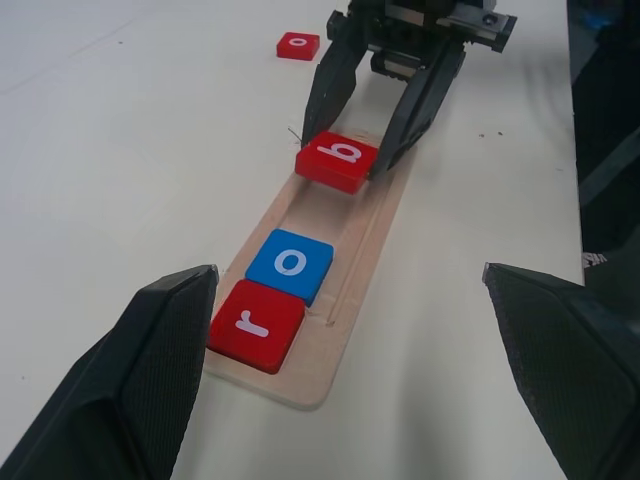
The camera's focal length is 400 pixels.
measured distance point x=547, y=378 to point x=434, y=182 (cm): 15.5
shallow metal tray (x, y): not in this picture
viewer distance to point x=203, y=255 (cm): 18.2
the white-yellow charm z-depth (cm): not in this picture
